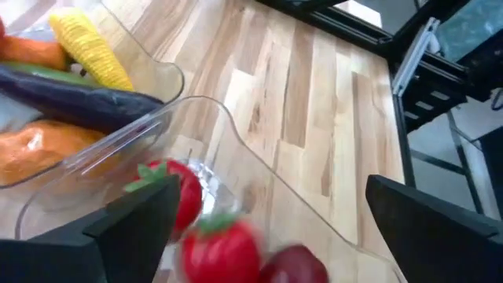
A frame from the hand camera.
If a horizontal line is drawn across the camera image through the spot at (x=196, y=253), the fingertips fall above it.
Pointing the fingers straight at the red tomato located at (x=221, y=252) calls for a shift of 4 cm left and 10 cm down.
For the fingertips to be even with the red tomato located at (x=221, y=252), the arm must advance 7 cm.
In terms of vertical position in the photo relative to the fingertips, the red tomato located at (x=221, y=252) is further down.
